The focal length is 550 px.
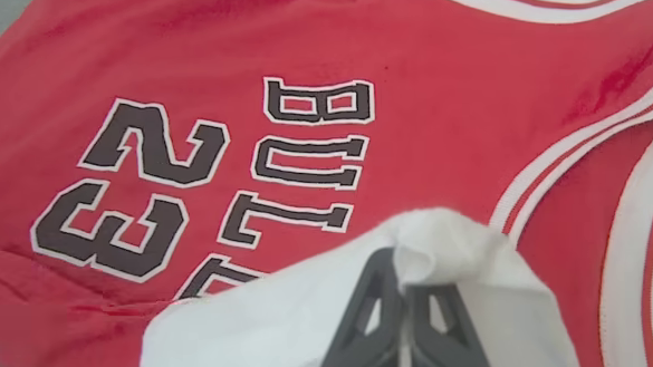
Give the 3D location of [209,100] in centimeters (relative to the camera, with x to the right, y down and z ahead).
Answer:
(-5.9, -4.2, 30.5)

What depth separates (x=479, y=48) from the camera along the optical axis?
265 mm

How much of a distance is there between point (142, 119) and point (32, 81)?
0.09 metres

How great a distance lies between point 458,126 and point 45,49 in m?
0.27

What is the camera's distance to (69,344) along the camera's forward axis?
235 mm

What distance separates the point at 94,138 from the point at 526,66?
0.733ft

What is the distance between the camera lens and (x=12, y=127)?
1.120 ft

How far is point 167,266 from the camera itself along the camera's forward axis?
0.25 metres

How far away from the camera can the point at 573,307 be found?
185 millimetres

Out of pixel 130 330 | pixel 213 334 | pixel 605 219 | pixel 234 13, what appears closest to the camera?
pixel 213 334

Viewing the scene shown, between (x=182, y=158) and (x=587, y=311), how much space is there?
0.658 feet

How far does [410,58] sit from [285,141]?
73mm

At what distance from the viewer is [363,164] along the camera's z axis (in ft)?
0.81

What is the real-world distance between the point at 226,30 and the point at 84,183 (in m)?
0.11

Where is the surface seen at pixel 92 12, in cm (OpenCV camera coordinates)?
(-14.1, -10.3, 38.1)

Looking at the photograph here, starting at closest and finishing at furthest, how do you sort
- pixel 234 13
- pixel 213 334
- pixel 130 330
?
1. pixel 213 334
2. pixel 130 330
3. pixel 234 13

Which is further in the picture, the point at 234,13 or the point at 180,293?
the point at 234,13

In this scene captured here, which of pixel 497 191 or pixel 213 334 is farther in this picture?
pixel 497 191

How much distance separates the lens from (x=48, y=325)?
238mm

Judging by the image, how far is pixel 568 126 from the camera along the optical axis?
225 millimetres

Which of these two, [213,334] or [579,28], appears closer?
[213,334]

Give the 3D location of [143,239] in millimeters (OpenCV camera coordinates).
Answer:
(-82, 26, 267)

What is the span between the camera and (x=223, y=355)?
0.15 meters
